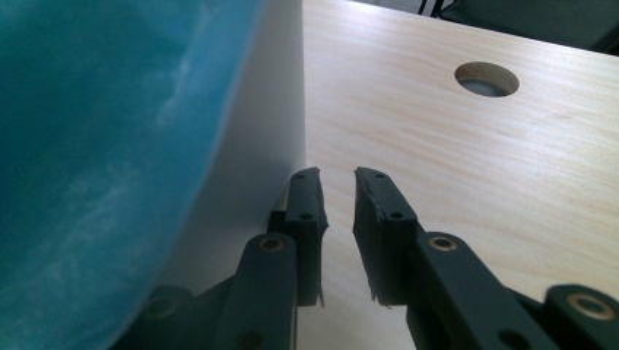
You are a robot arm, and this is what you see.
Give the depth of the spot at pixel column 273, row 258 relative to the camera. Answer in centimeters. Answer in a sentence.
The camera sees the spot at pixel column 273, row 258 at a depth of 6.7 cm.
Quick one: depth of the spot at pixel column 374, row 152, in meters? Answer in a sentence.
The camera is separated from the spot at pixel column 374, row 152 by 0.215 m.
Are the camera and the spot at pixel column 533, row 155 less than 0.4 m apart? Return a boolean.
True
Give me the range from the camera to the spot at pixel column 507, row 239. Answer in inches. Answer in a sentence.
Looking through the camera, the spot at pixel column 507, row 239 is about 6.8 in away.
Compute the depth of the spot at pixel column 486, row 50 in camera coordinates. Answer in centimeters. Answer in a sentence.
The spot at pixel column 486, row 50 lies at roughly 28.8 cm from the camera.
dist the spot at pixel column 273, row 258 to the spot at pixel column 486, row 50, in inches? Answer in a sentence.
The segment joining the spot at pixel column 273, row 258 and the spot at pixel column 486, row 50 has a length of 12.1 in.
